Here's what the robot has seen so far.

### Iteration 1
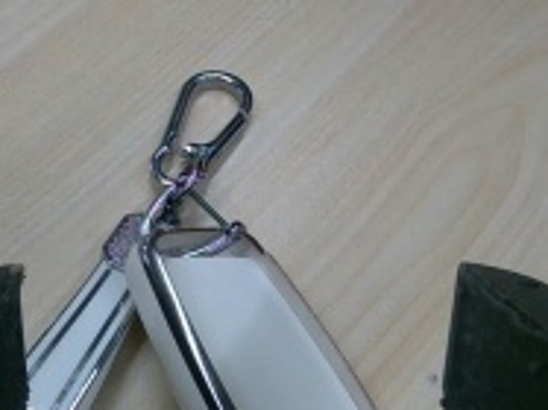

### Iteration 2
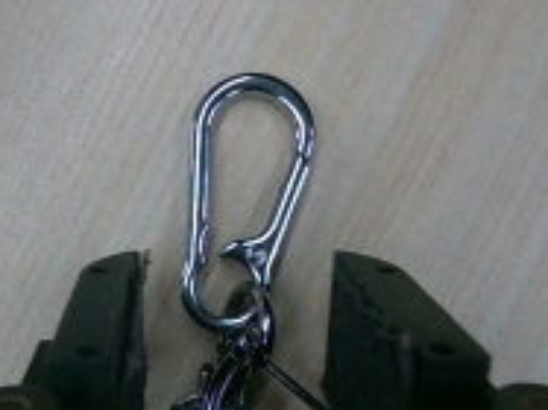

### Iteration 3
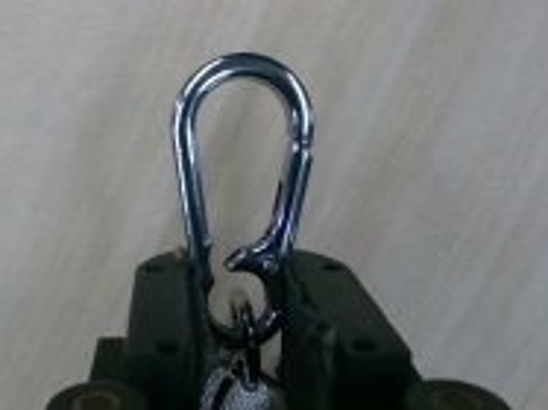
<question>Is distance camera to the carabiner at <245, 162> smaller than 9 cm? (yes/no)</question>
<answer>no</answer>
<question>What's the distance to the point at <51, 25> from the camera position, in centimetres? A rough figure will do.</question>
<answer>12 cm</answer>
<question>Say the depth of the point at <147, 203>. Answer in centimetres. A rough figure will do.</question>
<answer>13 cm</answer>
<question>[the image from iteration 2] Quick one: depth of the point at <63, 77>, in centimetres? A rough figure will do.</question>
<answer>12 cm</answer>
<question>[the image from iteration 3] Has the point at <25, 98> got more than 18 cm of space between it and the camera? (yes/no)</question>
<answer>no</answer>
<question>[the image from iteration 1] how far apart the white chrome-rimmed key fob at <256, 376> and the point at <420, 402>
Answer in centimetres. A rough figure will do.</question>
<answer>5 cm</answer>
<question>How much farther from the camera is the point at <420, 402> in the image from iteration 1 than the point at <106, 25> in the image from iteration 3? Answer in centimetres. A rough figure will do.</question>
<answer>4 cm</answer>
